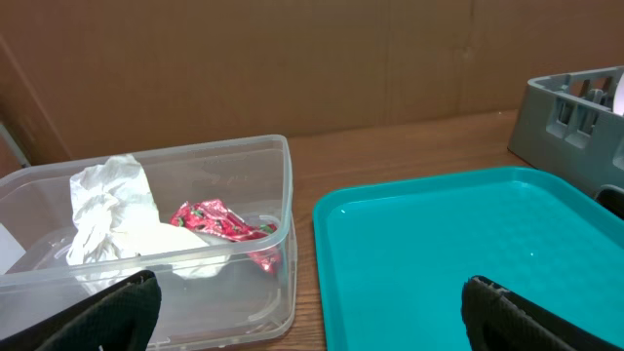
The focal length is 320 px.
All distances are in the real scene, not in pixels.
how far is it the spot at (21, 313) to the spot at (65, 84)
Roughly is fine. 499 millimetres
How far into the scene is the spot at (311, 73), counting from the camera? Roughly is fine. 564 millimetres
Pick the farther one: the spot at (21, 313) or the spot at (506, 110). the spot at (506, 110)
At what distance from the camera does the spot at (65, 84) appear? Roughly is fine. 573 millimetres
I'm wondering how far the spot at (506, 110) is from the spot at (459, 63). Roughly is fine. 145 millimetres
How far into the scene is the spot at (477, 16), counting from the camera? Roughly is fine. 527 millimetres
